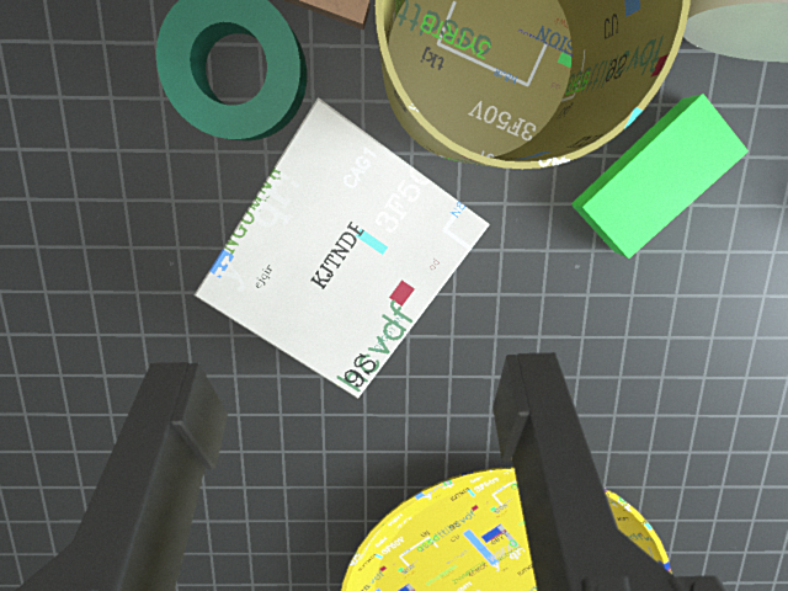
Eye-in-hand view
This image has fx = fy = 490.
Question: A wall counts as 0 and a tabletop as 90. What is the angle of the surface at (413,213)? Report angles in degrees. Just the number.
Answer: 90

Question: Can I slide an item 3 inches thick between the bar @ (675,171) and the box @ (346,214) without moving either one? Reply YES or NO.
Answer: NO

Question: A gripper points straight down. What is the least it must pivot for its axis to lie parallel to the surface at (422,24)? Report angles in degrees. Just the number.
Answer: 90

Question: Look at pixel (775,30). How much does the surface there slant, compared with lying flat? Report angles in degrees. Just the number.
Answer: 90

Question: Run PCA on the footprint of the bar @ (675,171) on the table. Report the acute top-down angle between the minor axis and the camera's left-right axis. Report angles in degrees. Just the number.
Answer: 47

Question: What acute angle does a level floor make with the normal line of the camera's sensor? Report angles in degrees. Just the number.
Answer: 75

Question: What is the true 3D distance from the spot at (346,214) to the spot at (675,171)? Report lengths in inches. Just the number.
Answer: 6

